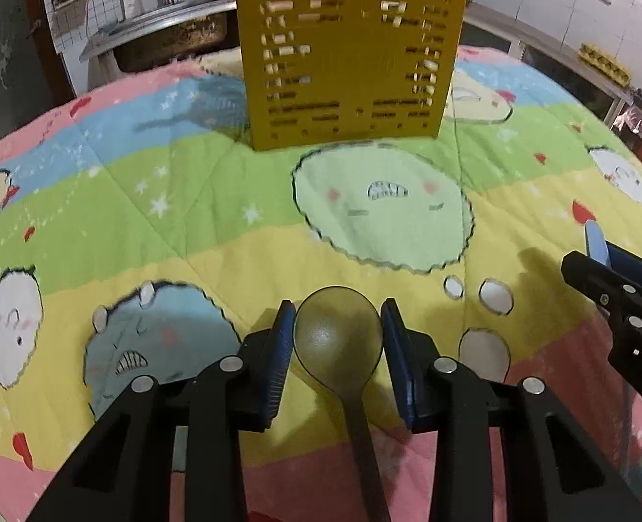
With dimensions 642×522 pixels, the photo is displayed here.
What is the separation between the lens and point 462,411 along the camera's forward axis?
5.9 centimetres

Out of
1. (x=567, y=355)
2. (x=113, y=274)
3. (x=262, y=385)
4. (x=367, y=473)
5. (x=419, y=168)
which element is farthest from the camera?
(x=419, y=168)

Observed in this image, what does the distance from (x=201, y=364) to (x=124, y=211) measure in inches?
4.82

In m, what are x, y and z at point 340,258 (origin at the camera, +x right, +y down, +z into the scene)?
(0.010, -0.001, 0.156)

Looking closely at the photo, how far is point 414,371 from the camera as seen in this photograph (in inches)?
3.05

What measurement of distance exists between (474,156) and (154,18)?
3.617 feet

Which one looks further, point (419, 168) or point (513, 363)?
point (419, 168)

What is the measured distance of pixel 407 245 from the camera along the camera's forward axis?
6.33 inches

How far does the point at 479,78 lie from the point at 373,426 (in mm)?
389

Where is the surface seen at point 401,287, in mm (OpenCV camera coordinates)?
(40, 14, 147)

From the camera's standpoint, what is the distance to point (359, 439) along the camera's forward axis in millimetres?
103

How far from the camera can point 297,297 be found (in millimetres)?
144

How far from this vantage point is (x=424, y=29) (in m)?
0.146

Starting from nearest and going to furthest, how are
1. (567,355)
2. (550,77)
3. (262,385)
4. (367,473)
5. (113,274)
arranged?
1. (262,385)
2. (367,473)
3. (567,355)
4. (113,274)
5. (550,77)

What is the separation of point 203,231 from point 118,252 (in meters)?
0.060

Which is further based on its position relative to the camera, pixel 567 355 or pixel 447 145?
pixel 447 145

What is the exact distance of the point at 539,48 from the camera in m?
0.742

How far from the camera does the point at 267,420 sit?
6.8 cm

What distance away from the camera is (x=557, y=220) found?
16.9cm

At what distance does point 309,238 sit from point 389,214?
0.050 metres

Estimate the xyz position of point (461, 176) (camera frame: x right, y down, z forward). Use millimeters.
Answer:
(101, -60, 195)

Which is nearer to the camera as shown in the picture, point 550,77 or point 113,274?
point 113,274

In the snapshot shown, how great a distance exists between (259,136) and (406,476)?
8.68 inches
